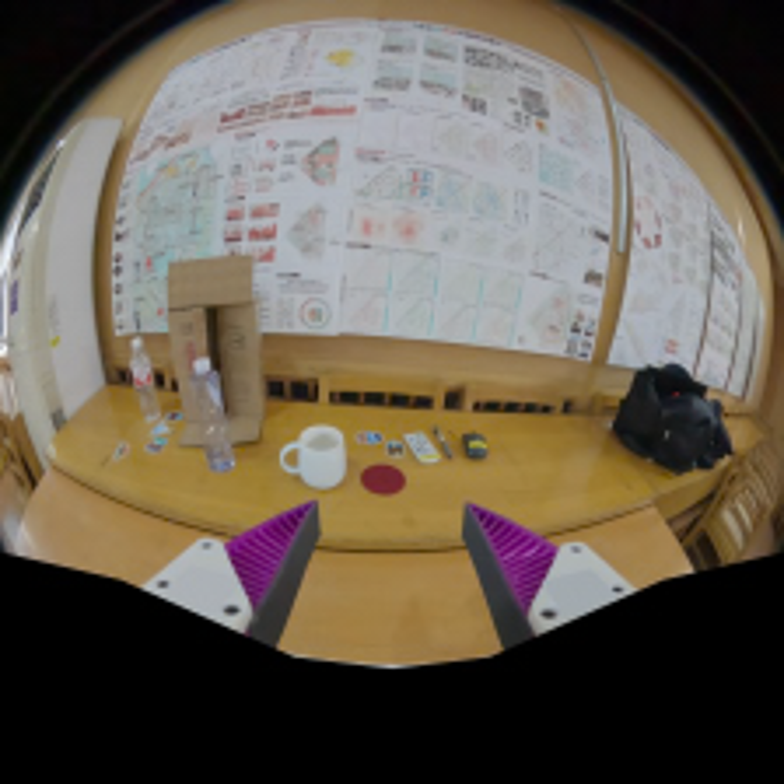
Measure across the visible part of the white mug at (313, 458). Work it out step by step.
Physical size ≈ 10.6 cm
Edges: (313, 428), (313, 484)
Size in the image = 484 - 428 = 56 px
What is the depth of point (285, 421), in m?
0.747
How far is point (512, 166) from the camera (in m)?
0.613
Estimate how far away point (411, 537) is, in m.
0.481
